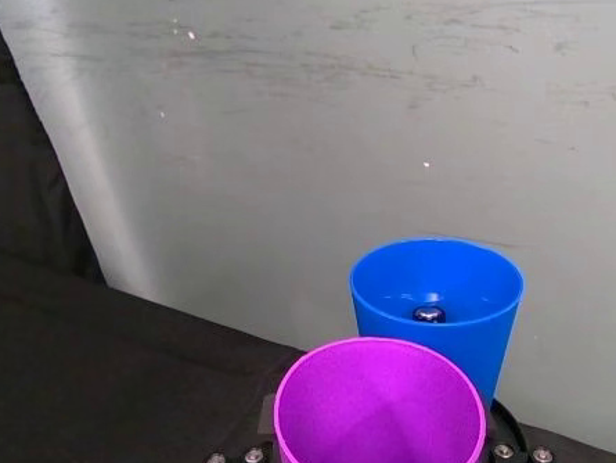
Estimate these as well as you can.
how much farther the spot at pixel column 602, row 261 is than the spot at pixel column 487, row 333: 15.0 inches
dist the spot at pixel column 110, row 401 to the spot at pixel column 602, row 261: 19.7 inches
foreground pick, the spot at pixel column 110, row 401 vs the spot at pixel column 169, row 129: the spot at pixel column 110, row 401
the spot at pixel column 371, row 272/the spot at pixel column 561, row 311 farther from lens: the spot at pixel column 561, row 311
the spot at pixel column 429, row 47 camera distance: 22.0 inches
